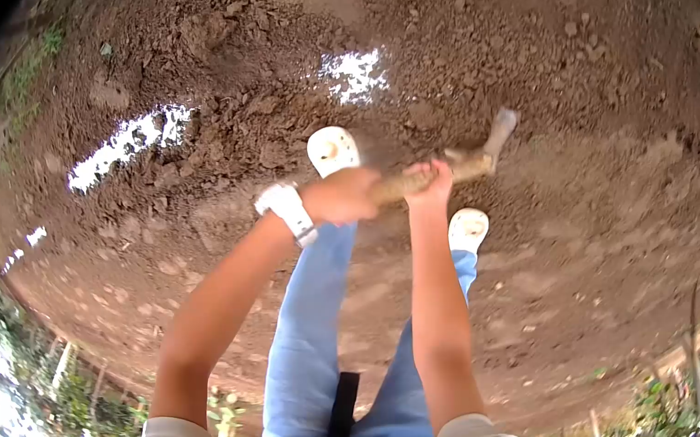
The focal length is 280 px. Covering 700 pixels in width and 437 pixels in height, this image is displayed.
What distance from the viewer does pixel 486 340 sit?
1.206 meters

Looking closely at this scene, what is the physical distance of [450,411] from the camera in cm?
22.5

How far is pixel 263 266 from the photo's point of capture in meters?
0.241

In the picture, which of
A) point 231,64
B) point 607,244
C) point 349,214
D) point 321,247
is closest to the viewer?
point 349,214

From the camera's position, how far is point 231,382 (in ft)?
6.843

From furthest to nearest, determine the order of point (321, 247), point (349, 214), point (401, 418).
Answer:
point (321, 247) > point (401, 418) > point (349, 214)

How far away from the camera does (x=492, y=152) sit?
0.606 m

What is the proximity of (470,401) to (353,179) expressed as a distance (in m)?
0.253

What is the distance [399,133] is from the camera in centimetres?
63.9

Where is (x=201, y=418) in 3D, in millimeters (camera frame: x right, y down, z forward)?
(-139, 173, 181)

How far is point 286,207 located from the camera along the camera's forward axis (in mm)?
238

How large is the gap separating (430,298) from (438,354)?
2.84 inches

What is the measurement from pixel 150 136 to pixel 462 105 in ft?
3.085

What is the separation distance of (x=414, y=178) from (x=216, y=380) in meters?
2.729

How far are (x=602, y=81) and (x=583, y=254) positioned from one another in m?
0.694

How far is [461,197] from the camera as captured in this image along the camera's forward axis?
29.51 inches

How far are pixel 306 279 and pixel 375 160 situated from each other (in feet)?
1.297

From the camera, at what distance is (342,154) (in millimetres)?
633

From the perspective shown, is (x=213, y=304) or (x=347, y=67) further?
(x=347, y=67)

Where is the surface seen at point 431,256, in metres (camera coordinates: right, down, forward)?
(0.104, 0.048, 0.349)

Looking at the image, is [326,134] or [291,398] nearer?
[291,398]

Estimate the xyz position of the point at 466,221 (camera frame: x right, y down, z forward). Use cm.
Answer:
(32.2, 0.4, 74.3)

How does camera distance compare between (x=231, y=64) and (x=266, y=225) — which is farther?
(x=231, y=64)
